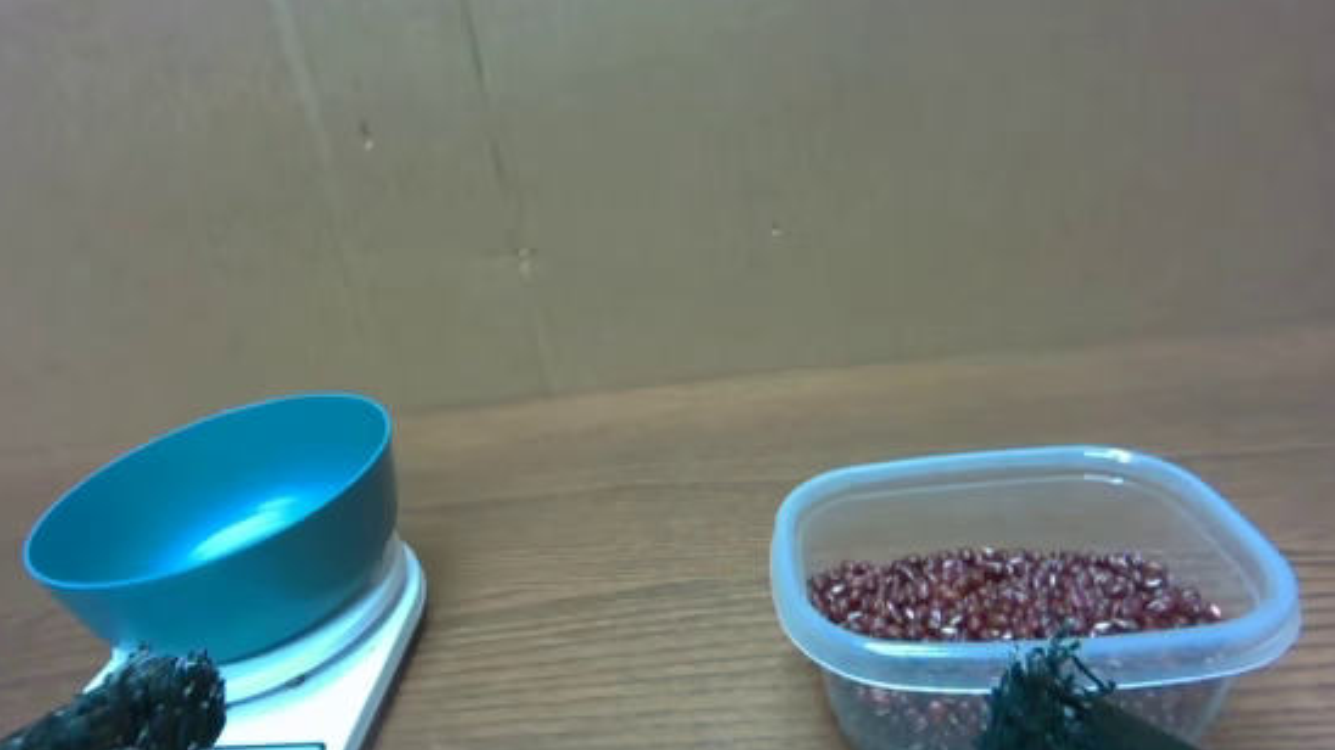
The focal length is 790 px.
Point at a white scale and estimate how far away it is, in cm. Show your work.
Location: (305, 692)
Edges: (229, 665), (371, 730)
Apparent size = √((371 - 229)² + (730 - 665)²) = 156 px
Actual size ≈ 6.9 cm
Depth = focal length × actual size / apparent size = 790 × 6.9 / 156 = 34.9 cm
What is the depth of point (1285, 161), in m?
0.509
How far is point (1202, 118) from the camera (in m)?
0.505
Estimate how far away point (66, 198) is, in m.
0.644
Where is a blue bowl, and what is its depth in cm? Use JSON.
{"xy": [159, 551], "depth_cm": 41.7}
